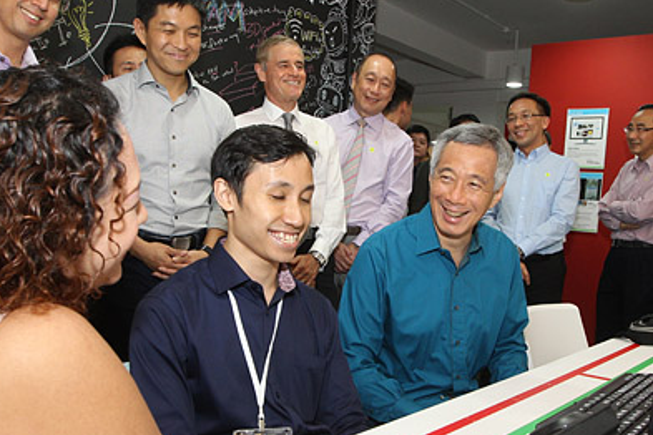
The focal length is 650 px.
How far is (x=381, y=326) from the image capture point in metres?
1.99

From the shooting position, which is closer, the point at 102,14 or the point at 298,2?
the point at 102,14

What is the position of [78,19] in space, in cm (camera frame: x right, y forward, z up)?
(-114, 307, 91)

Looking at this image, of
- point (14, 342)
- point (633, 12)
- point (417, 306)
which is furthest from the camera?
point (633, 12)

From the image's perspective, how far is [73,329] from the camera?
77 cm

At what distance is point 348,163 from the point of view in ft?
12.8

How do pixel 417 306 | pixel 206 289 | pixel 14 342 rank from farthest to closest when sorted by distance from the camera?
1. pixel 417 306
2. pixel 206 289
3. pixel 14 342

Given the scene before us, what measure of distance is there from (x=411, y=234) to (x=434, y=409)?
2.45ft

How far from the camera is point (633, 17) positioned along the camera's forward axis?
7.95 metres

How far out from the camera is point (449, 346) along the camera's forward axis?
196 cm

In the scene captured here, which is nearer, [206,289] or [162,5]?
[206,289]

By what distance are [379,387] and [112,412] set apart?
3.81 feet

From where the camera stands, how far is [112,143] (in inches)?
36.3

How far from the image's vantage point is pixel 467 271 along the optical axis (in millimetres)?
2069

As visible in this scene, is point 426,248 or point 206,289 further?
point 426,248

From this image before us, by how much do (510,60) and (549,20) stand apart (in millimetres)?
1953

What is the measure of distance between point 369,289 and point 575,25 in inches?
305

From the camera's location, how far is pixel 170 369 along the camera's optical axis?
4.73 ft

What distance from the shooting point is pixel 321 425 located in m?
1.61

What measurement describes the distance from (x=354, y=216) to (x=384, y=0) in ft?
15.6

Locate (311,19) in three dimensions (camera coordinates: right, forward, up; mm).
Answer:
(-95, 4343, 1310)

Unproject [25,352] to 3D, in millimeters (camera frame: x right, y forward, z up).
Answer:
(-338, 735, -153)

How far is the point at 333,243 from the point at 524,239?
5.58ft
